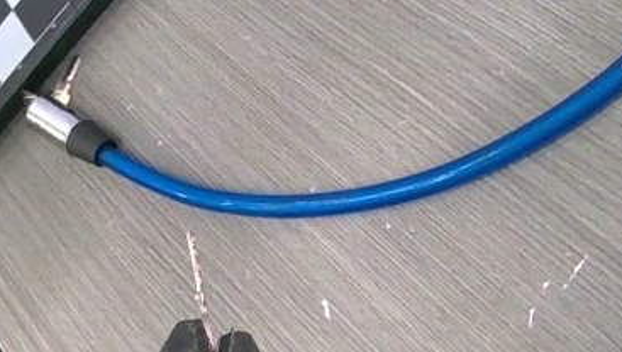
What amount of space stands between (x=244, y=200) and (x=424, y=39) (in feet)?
0.392

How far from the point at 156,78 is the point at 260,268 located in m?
0.137

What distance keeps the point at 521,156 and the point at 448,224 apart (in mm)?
44

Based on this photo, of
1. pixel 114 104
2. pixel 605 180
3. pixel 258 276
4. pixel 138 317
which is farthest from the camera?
pixel 114 104

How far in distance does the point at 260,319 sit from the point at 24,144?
0.702ft

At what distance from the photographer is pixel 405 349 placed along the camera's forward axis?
0.343 metres

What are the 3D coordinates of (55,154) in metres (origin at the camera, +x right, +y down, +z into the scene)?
(-0.165, -0.014, 0.462)

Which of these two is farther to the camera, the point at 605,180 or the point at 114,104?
the point at 114,104

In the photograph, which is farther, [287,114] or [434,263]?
[287,114]

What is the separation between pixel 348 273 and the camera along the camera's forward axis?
0.364 metres

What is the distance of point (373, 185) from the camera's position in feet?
1.185

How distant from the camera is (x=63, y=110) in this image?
0.440 m

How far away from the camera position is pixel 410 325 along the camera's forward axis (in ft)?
1.131

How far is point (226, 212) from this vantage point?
392 millimetres

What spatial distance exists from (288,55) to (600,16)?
151 millimetres

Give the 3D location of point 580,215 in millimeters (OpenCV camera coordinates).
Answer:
(114, 18, 327)

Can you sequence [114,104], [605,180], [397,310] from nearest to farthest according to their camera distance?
[605,180]
[397,310]
[114,104]

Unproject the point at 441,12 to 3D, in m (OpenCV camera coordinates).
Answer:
(0.062, -0.078, 0.375)

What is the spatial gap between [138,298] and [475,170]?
0.200 metres

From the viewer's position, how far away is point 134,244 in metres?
0.421

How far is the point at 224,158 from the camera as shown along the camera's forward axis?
40.8 cm

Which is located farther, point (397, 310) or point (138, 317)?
point (138, 317)

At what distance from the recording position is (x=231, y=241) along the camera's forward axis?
39.4 centimetres
